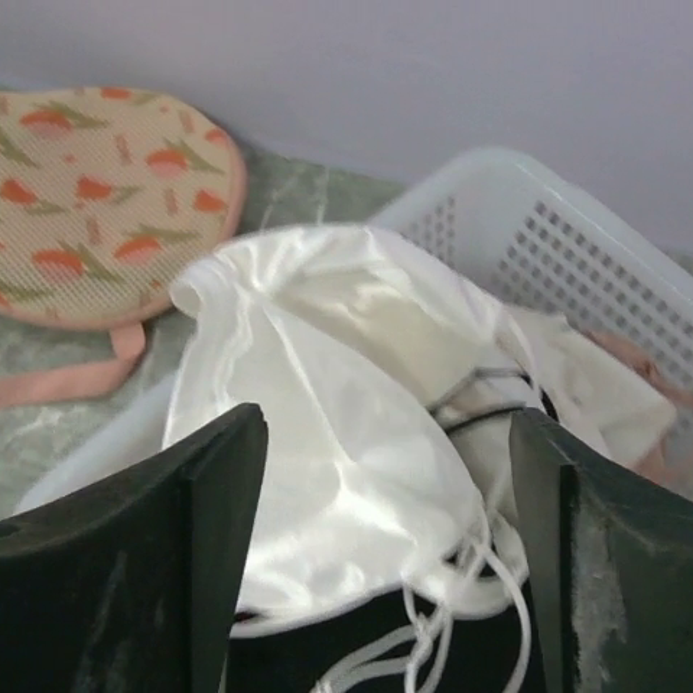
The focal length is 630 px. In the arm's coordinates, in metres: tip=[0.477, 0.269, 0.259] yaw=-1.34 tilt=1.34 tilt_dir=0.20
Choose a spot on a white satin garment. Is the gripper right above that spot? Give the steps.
White satin garment: pixel (322, 391)
Where the gripper would land: (358, 531)
Offset right in the image ~ -0.019 m
Offset up in the image ~ 0.050 m
Image right, in the arm's axes = (cos(yaw), sin(yaw)) = (cos(-1.34), sin(-1.34)) = (0.229, -0.973)
Image up, in the arm's axes = (-sin(yaw), cos(yaw)) = (0.973, 0.229)
Move = offset right * image right + offset up * image up = -0.019 * (0.229, -0.973) + 0.050 * (0.973, 0.229) = (0.044, 0.030) m
New position = tip + move = (0.477, 0.269) + (0.044, 0.030) = (0.521, 0.299) m
Distance to move = sqrt(0.044**2 + 0.030**2) = 0.053 m
Lined up (within 0.02 m)? 0.053 >= 0.02, so no
